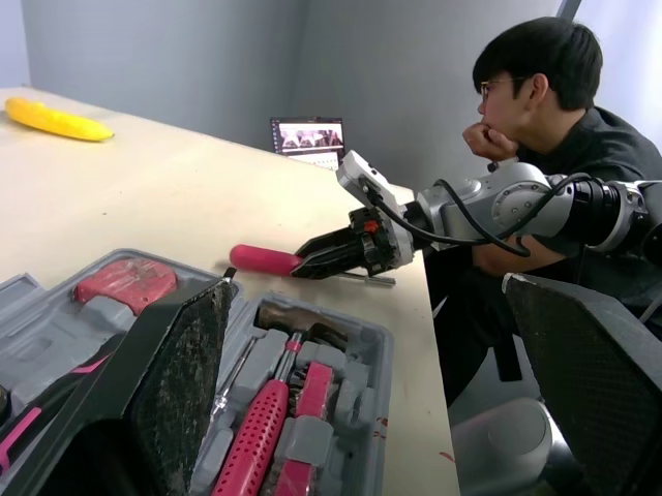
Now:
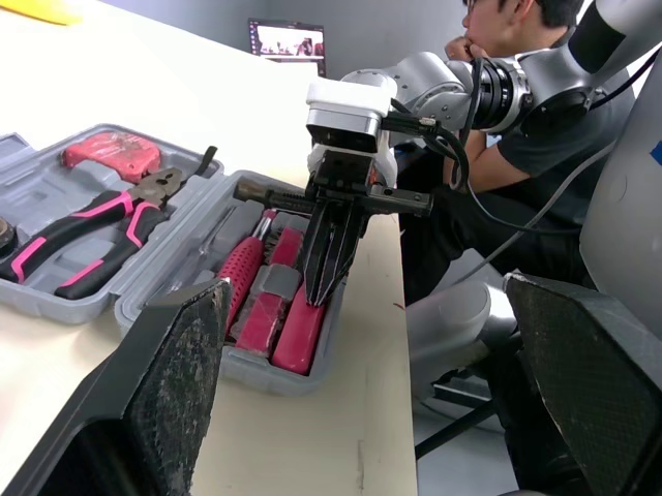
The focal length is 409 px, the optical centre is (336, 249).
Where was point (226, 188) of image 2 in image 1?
[246, 317]
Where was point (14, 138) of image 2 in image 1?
[25, 280]
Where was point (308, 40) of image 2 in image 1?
[328, 132]
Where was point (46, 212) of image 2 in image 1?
[47, 369]
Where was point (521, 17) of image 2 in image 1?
[537, 102]
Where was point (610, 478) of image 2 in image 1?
on the gripper
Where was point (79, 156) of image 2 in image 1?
[90, 292]
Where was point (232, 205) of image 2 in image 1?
[252, 336]
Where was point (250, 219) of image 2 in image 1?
[273, 355]
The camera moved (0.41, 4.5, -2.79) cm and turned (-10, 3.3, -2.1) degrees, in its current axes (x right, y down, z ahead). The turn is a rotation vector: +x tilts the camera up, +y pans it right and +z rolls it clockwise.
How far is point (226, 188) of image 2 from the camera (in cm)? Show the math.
Same point in image 1: (246, 317)
Lens distortion: small
With the camera's turn undone = (246, 317) rotated by (10, -3.3, 2.1) degrees = (221, 242)
Shift in y = 242 - 188 = 54 px
Pixels from centre = 242 - 249 = -7 px
Depth = (focal length × move down - pixels from centre × move ahead) / shift = (409 × 4.5 - (-7) × (-2.79)) / 54 = (1840.5 - 19.53) / 54 = 1820.97 / 54 = 33.7 cm
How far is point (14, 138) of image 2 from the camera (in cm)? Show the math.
Same point in image 1: (25, 280)
Lens distortion: too large to triangulate
Depth ≈ 28.5 cm
